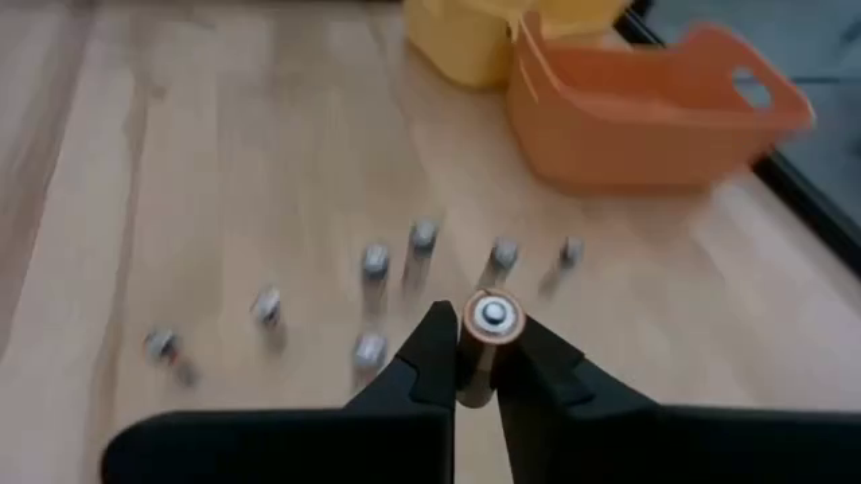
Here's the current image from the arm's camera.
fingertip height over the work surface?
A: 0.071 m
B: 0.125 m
B
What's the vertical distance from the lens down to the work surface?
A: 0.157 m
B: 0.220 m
B
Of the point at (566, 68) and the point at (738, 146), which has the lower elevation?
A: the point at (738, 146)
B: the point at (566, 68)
B
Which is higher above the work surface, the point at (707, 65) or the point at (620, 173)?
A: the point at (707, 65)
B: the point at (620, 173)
A
